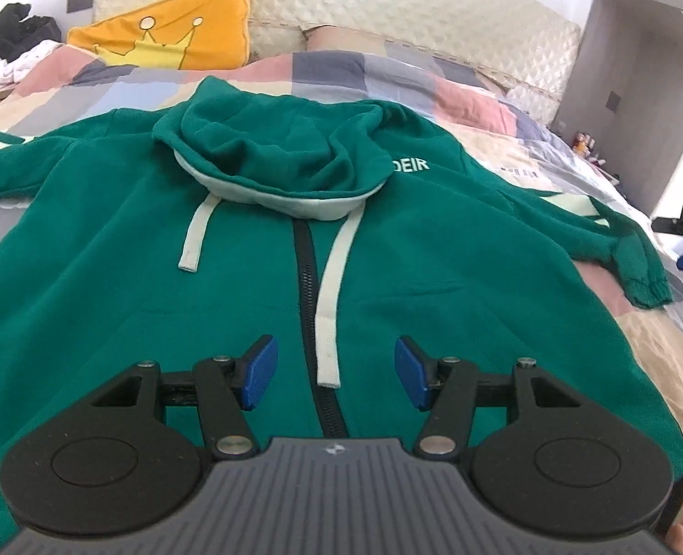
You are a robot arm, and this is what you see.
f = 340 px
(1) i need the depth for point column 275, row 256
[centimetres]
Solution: About 26 centimetres.
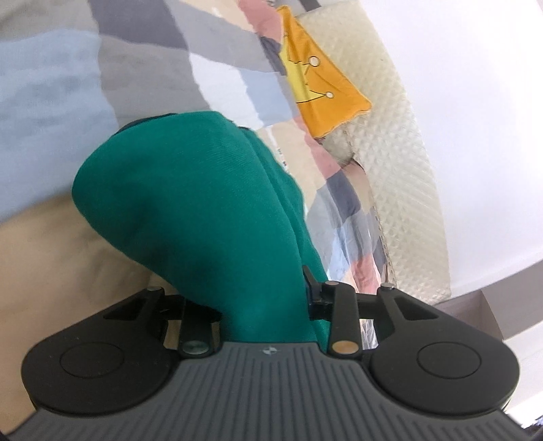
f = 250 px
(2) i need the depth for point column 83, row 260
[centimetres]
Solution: About 15 centimetres.
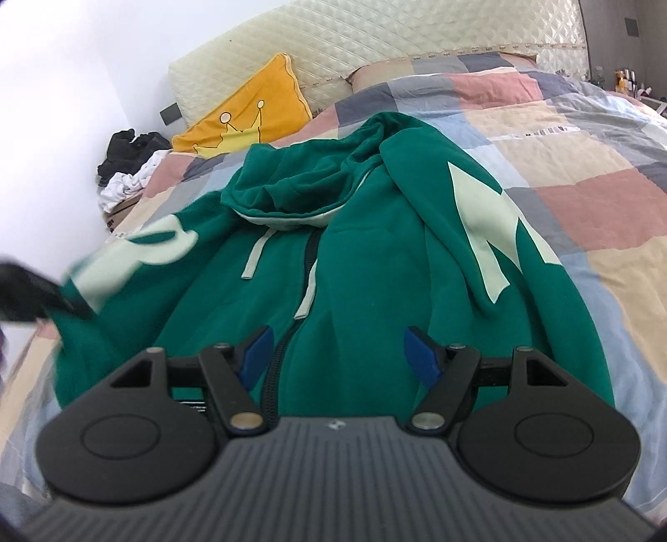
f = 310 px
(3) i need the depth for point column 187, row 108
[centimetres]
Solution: About 118 centimetres.
